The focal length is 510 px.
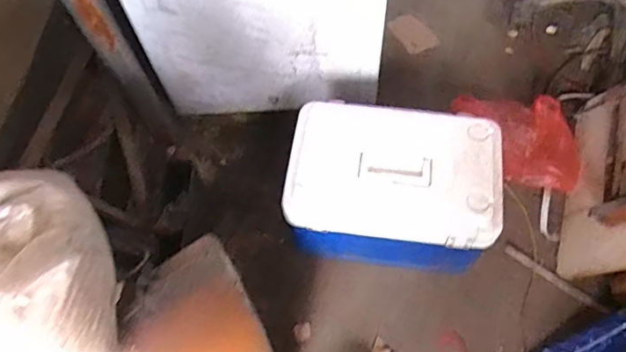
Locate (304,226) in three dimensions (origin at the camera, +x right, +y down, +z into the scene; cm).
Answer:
(-1.9, 11.7, 116.0)

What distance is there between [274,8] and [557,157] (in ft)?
2.826

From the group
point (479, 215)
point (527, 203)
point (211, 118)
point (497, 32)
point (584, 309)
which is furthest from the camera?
point (497, 32)

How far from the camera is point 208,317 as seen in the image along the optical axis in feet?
3.303

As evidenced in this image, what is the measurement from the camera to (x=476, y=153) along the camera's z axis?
43.46 inches

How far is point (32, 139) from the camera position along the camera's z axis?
3.908 ft

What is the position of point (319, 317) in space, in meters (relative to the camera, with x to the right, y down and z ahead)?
(0.017, 0.364, 1.307)

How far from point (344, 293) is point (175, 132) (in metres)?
0.682

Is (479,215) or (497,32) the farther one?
(497,32)

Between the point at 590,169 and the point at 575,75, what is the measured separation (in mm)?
407

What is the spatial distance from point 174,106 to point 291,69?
1.173ft

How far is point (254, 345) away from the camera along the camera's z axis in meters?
1.144

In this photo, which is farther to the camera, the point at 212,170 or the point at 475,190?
the point at 212,170

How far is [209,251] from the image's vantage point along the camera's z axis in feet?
3.111

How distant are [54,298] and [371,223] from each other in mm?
649

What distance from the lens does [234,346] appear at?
1106mm

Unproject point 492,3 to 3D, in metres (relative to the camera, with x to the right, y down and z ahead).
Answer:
(0.617, -0.591, 1.718)

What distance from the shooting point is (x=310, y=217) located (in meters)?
1.152

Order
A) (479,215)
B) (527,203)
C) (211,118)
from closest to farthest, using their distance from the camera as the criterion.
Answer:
(479,215)
(527,203)
(211,118)

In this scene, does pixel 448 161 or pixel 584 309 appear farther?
pixel 584 309

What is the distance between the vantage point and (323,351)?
1.279m

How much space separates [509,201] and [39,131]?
1.211 meters

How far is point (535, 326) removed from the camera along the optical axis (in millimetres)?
1257
